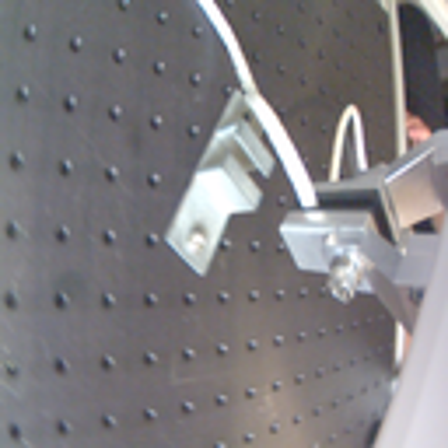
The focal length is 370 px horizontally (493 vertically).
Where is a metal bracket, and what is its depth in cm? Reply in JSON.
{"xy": [222, 187], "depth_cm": 20.7}
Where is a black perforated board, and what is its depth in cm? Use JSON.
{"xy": [110, 110], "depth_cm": 18.5}
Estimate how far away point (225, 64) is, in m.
0.23
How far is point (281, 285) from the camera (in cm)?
25.6
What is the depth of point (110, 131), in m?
0.18
